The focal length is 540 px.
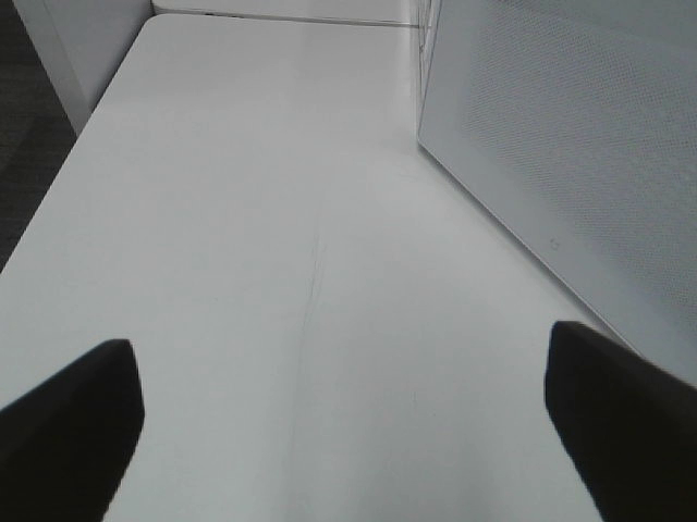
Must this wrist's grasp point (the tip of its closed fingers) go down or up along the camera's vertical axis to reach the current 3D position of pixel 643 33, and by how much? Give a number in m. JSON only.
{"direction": "up", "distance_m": 0.144}

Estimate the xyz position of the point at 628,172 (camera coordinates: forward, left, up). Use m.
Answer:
(0.340, -0.177, 0.041)

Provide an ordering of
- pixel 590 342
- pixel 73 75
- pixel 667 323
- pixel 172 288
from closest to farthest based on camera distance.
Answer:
1. pixel 590 342
2. pixel 667 323
3. pixel 172 288
4. pixel 73 75

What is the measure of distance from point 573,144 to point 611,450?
31.2 cm

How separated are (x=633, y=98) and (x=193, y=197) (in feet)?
1.188

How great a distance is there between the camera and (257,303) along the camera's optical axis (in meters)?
0.426

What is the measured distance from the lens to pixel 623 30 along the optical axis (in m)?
0.309

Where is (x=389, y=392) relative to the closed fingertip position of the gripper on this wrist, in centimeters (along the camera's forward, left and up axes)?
(26.0, -3.0, -7.8)

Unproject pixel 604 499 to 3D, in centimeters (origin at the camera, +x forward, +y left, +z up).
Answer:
(10.1, -4.8, -4.9)

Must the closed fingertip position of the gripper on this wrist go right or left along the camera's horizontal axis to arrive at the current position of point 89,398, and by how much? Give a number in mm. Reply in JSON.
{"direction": "left", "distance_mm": 47}

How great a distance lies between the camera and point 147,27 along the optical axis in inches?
27.18

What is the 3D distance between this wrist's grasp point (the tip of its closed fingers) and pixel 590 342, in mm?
51

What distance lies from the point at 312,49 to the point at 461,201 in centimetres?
29.7

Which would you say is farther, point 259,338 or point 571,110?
point 259,338

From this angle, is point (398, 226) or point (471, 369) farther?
point (398, 226)

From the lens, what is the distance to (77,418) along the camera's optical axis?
0.095m

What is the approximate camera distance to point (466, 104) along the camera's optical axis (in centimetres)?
46.6

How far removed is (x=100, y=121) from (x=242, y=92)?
0.151m

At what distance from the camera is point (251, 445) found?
1.164ft

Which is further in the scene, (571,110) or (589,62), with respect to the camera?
(571,110)

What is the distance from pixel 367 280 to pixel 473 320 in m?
0.089

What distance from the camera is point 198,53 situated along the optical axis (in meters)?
0.653

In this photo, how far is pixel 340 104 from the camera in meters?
0.593

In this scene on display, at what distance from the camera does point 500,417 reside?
370 millimetres

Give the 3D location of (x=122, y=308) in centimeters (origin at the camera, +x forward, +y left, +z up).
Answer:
(42.0, 17.4, -5.5)

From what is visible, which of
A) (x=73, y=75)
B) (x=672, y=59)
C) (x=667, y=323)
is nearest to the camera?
(x=672, y=59)

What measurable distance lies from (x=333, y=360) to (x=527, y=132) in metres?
0.224
